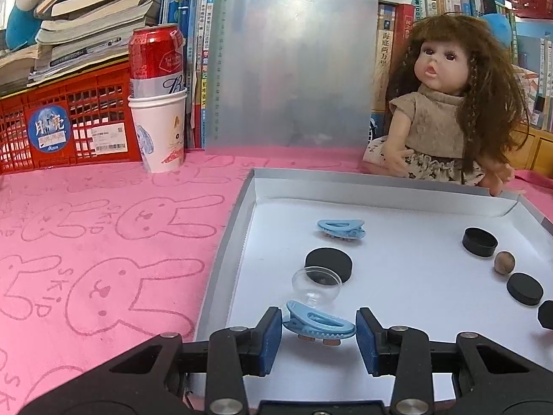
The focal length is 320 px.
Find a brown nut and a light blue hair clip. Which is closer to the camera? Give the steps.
Brown nut: at (503, 262), depth ~ 23.3 cm
Light blue hair clip: at (320, 324), depth ~ 15.6 cm
Comparison: 15.6 < 23.3
Answer: light blue hair clip
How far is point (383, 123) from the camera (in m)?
0.41
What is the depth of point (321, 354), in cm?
16.7
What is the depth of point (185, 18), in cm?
31.4
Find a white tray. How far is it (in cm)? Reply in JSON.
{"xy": [408, 190], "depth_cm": 30.6}
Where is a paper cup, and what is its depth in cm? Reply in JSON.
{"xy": [158, 101], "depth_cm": 30.2}
